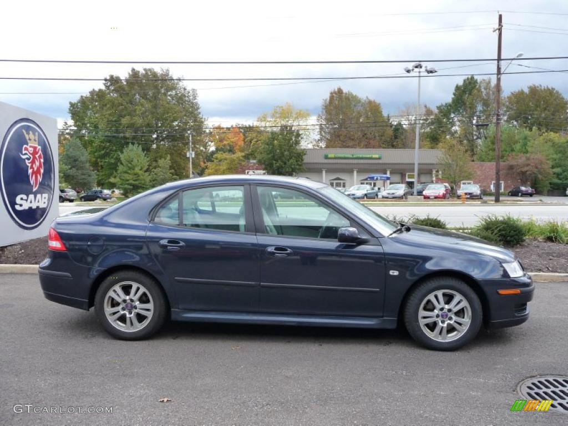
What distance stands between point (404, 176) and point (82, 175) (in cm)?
4190

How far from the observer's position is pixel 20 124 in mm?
9367

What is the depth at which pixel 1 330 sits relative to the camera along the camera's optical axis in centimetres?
516

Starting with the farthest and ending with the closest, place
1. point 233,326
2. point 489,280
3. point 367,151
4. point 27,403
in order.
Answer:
point 367,151 → point 233,326 → point 489,280 → point 27,403

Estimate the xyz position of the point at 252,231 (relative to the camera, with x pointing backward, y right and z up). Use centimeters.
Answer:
(-473, -31, -18)

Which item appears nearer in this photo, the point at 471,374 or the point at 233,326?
the point at 471,374

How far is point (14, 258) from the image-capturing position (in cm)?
854

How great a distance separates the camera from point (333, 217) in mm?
4723

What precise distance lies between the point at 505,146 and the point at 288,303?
6704 cm

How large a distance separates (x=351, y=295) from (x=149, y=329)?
2.02 meters

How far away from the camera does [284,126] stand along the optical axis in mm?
55656

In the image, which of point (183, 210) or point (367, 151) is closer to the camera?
point (183, 210)

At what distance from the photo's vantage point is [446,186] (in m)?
44.0

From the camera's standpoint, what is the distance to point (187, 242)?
4723mm

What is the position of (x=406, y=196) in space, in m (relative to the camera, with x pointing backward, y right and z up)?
(-44.41, 11.31, 1.56)

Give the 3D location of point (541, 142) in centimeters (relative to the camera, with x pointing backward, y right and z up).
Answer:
(-5634, 3008, 819)

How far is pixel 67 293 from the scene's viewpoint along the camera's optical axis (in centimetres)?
493

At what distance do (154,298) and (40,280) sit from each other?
52.2 inches

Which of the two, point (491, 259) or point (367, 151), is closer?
point (491, 259)

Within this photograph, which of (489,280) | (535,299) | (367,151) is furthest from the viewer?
(367,151)

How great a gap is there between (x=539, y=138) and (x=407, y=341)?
62133 mm

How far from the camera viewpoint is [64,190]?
4972cm

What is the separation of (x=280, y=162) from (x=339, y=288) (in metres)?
49.6
